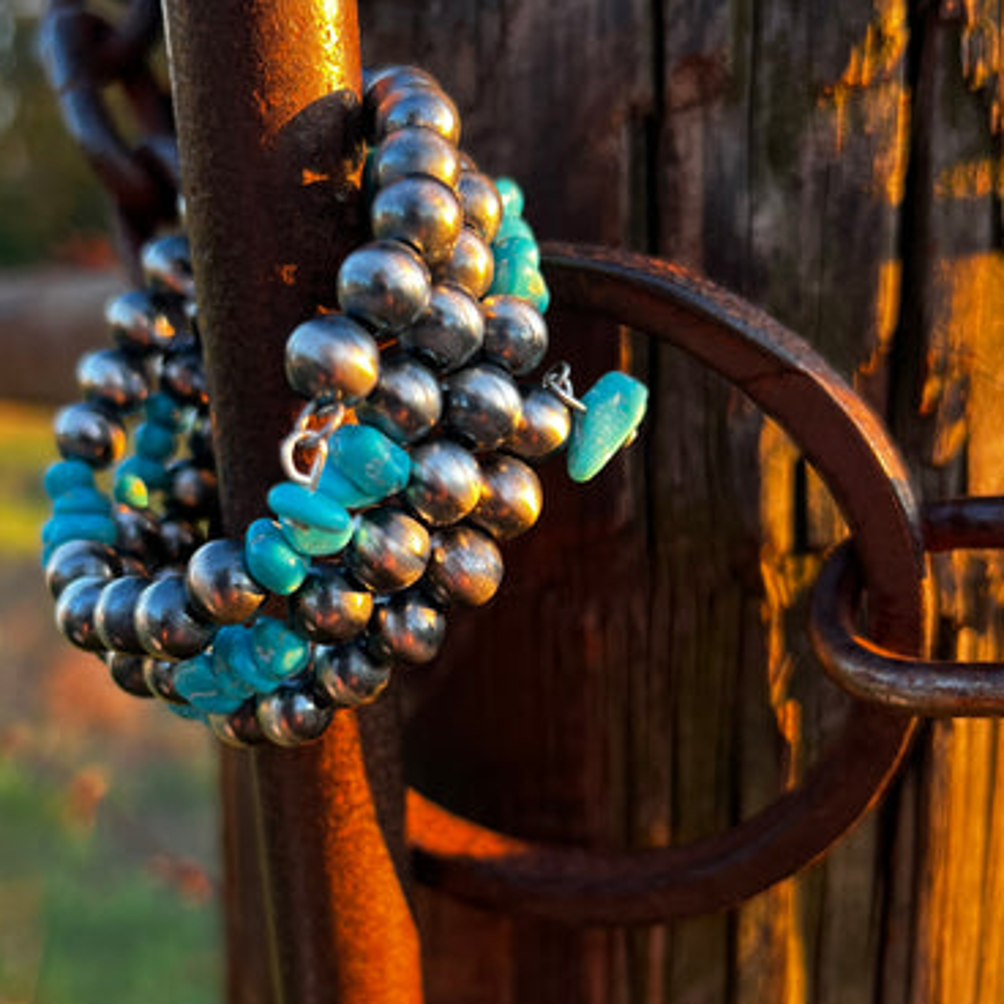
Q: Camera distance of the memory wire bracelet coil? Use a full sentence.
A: From where the picture was taken, the memory wire bracelet coil is about 8.2 in away.
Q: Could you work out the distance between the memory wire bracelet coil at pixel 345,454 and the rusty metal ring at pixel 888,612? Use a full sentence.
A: The rusty metal ring at pixel 888,612 lies at a distance from the memory wire bracelet coil at pixel 345,454 of about 2.6 in.
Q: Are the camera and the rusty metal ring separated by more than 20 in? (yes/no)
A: No.
